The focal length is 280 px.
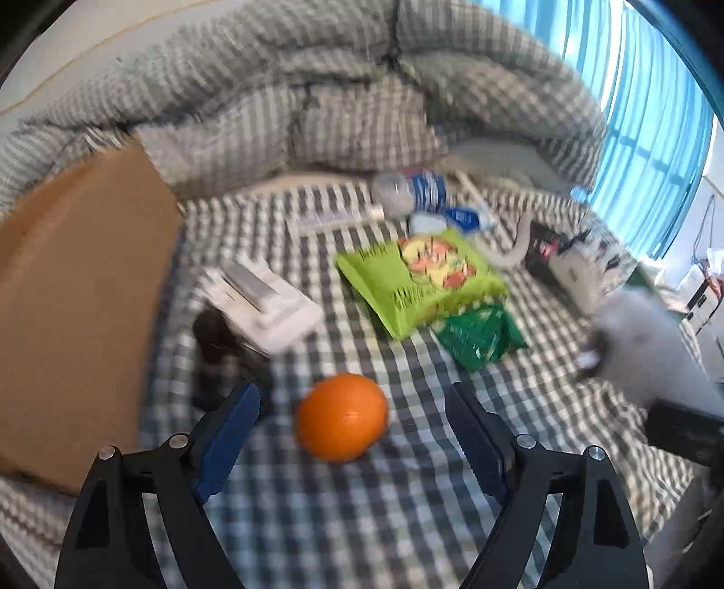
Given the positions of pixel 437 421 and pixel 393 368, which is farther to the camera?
pixel 393 368

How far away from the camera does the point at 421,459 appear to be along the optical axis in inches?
6.20

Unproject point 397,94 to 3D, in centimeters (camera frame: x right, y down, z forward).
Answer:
(6.6, -31.9, 32.1)

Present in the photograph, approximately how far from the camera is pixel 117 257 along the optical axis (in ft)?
0.447

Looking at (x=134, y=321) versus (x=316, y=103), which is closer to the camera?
(x=134, y=321)

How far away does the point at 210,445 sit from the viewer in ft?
0.218

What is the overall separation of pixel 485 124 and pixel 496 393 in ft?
1.189

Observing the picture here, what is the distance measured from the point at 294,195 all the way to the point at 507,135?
0.371 metres

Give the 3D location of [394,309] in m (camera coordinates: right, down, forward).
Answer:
(0.032, 0.000, 0.213)

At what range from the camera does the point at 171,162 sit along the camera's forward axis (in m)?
0.300

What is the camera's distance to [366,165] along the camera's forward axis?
37.0 centimetres

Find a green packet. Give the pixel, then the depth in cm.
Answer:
(480, 333), 21.1 cm

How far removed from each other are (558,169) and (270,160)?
0.485m

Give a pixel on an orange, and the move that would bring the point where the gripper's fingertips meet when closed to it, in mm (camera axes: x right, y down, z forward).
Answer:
(343, 416), offset (-5, 20, 6)

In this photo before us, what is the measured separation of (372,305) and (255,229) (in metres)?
0.176

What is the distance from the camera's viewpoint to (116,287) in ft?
0.431

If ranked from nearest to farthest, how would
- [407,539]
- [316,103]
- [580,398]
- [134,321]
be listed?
[407,539], [134,321], [580,398], [316,103]

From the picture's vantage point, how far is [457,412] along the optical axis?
0.095 meters

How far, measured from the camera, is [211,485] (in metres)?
0.060
